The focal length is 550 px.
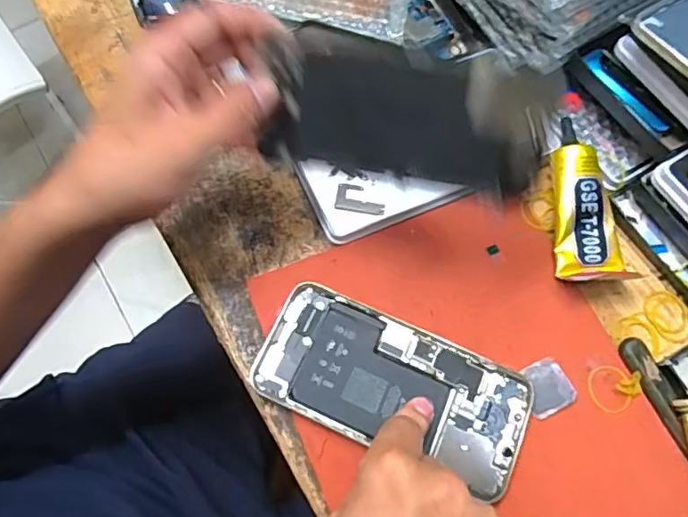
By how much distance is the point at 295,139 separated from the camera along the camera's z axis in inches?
12.41

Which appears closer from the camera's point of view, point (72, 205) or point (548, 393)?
point (72, 205)

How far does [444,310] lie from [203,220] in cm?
17.5

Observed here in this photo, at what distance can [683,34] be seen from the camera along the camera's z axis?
33.4cm

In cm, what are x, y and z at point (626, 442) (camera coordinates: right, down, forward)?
(16.7, 10.9, 33.8)

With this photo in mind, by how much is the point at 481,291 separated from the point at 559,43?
0.174m

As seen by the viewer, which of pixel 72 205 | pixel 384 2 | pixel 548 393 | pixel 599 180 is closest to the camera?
pixel 72 205

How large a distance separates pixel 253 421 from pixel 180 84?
0.362 meters

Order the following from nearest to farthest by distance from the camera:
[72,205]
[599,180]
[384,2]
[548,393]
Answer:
[72,205], [548,393], [599,180], [384,2]

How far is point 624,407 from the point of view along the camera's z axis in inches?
13.55

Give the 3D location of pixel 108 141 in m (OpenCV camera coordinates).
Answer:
(-0.117, -0.058, 0.269)

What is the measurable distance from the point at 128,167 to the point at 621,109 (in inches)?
12.96

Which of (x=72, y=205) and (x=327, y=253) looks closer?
(x=72, y=205)

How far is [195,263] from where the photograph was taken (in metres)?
0.372

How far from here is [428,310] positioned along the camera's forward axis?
1.193 feet

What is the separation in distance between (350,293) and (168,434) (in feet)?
0.778

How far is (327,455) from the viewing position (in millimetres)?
332

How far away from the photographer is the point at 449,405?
33.8cm

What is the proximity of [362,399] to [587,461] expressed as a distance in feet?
0.446

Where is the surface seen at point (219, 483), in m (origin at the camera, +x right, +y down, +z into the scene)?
(-0.108, 0.194, 0.480)

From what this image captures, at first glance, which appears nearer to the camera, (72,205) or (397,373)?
(72,205)

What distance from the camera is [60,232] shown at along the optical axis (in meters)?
0.286

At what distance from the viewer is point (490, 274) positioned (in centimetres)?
37.4
